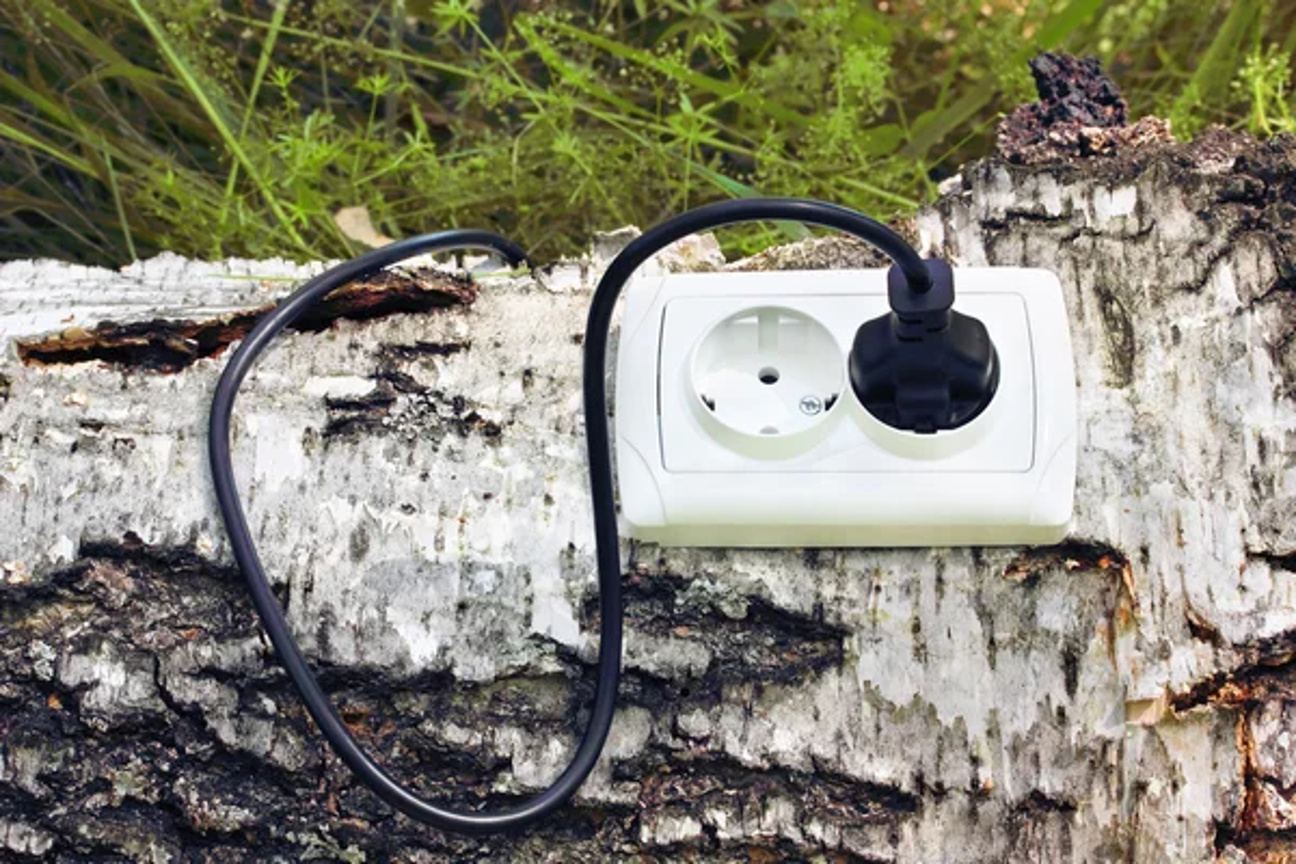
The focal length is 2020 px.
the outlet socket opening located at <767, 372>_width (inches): 1.7
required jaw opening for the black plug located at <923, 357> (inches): 1.6
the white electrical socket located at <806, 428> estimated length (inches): 5.0
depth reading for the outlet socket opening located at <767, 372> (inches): 22.8
